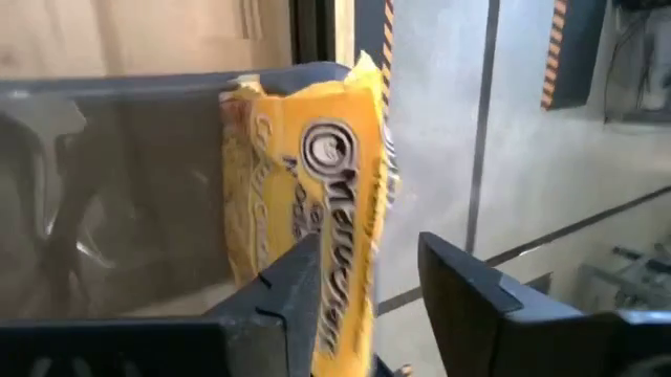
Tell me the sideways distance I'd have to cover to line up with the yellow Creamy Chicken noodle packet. 23 mm to the left.
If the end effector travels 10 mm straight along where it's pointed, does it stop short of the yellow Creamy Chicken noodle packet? Yep.
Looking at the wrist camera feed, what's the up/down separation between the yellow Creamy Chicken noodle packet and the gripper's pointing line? 14 mm up.
